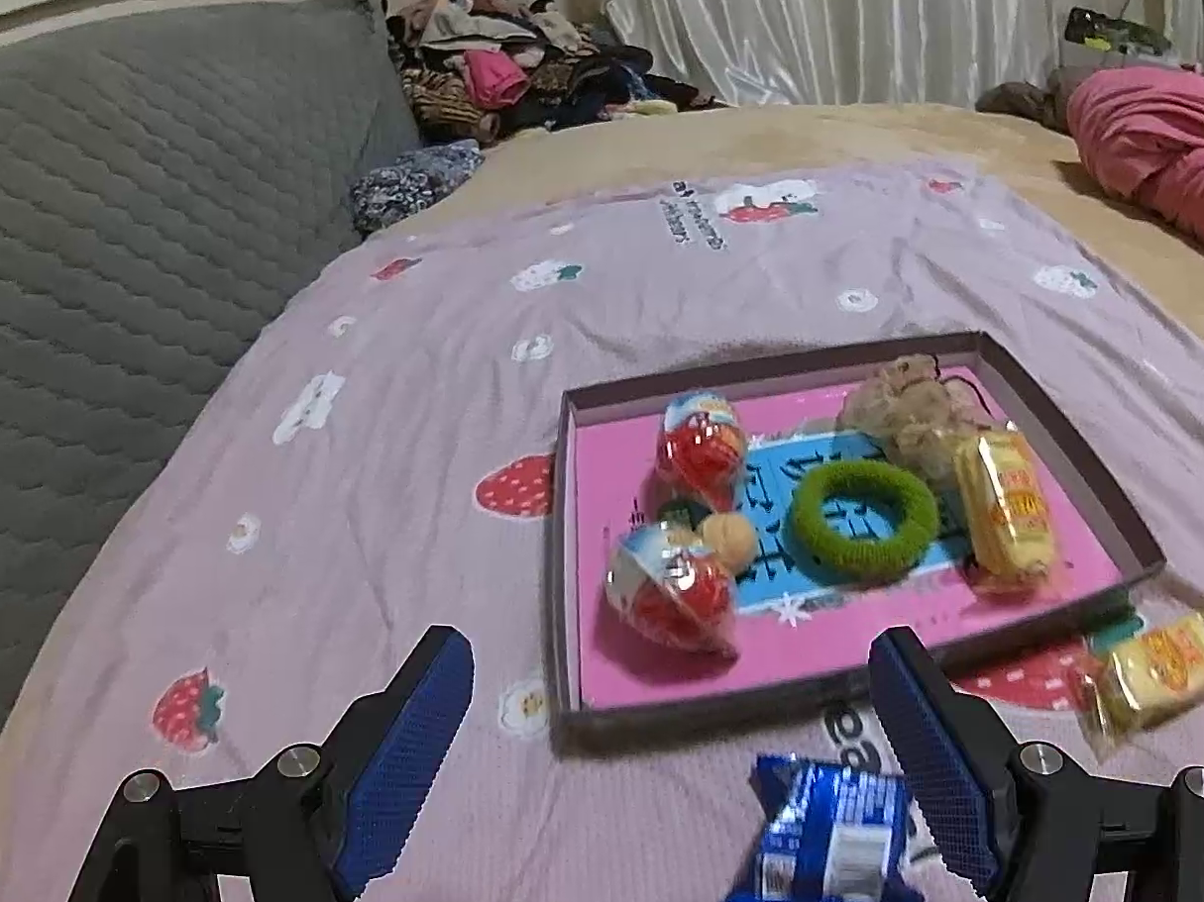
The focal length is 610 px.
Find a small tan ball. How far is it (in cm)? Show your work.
Location: (731, 539)
Endpoints: (712, 515), (751, 563)
Span in the image = sqrt((751 - 712)**2 + (563 - 515)**2) = 62 px
True span ~ 3.1 cm
Depth = focal length * true span / span in the image = 610 * 3.1 / 62 = 30.5 cm
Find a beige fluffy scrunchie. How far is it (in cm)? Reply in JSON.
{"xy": [914, 407], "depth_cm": 32.4}
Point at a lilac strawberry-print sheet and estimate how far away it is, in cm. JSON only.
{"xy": [369, 407], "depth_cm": 45.6}
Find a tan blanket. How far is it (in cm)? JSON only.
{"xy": [884, 134], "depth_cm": 103.0}
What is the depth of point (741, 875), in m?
0.197
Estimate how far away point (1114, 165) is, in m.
0.650
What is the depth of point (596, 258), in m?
0.611
